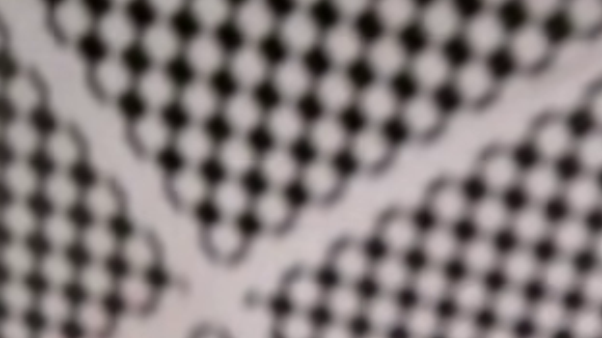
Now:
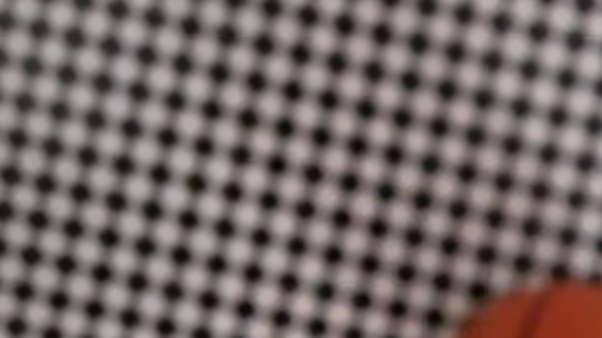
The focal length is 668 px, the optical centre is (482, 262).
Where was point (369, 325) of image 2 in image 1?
out of view
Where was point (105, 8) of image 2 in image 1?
out of view
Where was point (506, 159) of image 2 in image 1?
out of view
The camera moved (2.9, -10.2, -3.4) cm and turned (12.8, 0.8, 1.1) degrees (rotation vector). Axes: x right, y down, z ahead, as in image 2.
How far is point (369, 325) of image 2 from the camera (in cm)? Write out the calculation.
In image 1: out of view, so can't triangulate
Depth ≈ 18.3 cm
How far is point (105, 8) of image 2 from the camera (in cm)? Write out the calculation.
In image 1: out of view, so can't triangulate
Depth ≈ 17.8 cm
